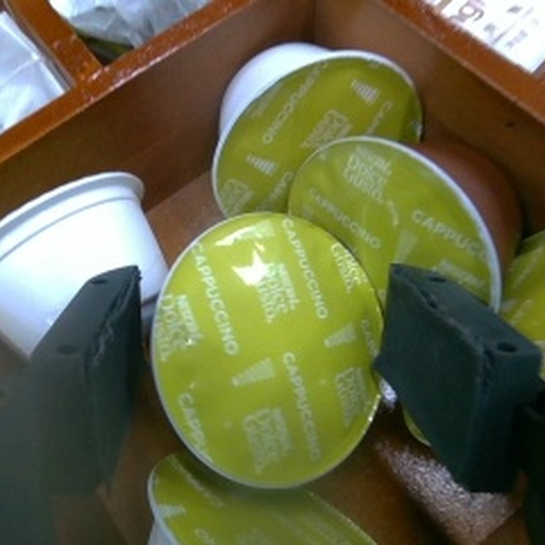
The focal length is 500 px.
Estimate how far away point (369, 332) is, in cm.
9.0
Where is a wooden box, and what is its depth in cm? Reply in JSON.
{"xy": [132, 121], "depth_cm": 12.1}
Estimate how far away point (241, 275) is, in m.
0.095
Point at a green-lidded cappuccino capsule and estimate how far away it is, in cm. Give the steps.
Location: (266, 323)
Endpoints: (266, 214), (266, 487)
Span in the image = 487 - 214 = 273 px
True span ≈ 5.2 cm
Depth = focal length · true span / span in the image = 500 · 5.2 / 273 = 9.5 cm
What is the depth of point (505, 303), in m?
0.102
